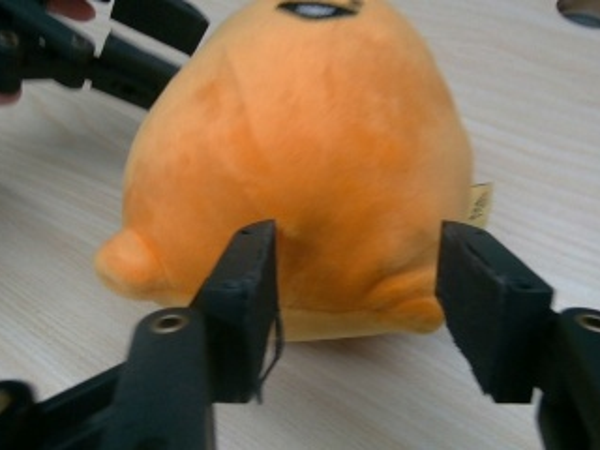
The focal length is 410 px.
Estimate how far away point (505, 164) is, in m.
0.23
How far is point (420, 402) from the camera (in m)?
0.17
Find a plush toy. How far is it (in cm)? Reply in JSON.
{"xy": [302, 152], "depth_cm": 11.6}
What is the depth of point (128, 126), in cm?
25.8
